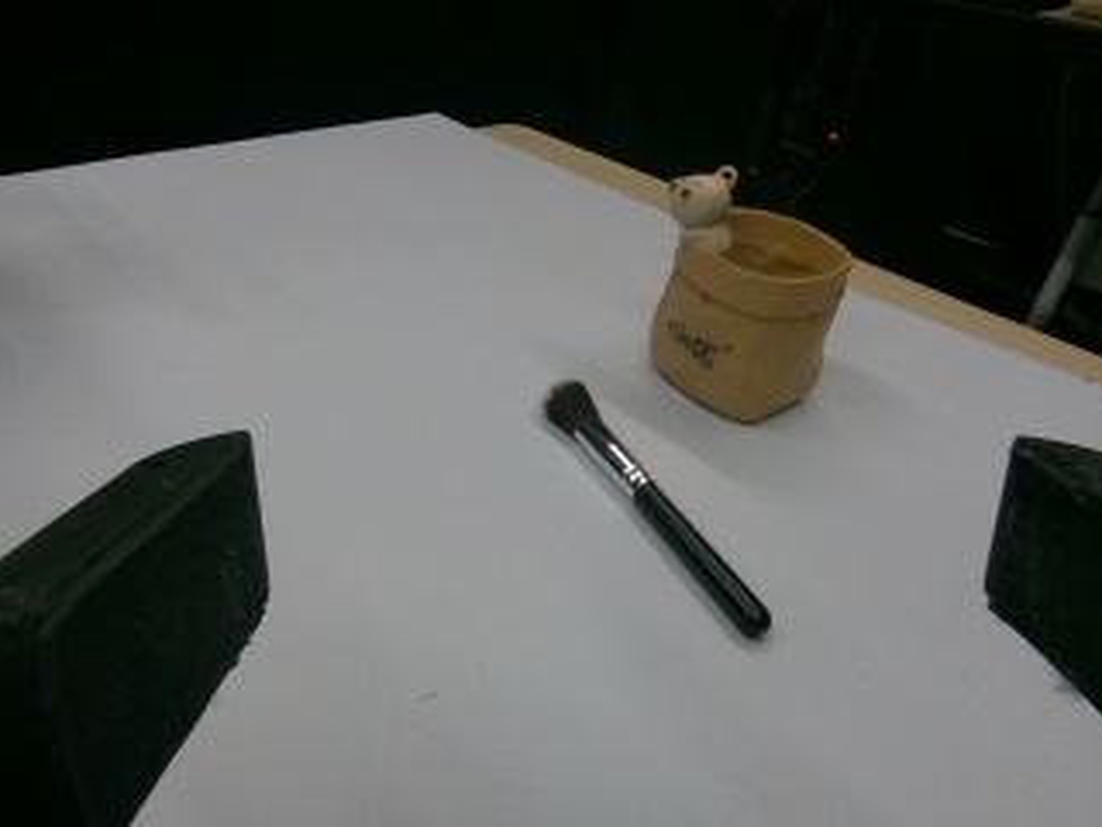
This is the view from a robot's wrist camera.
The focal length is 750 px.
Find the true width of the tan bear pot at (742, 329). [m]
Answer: Width-wise, the tan bear pot at (742, 329) comes in at 0.073 metres.
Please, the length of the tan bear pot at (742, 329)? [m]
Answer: Based on the photo, the length of the tan bear pot at (742, 329) is estimated at 0.102 metres.
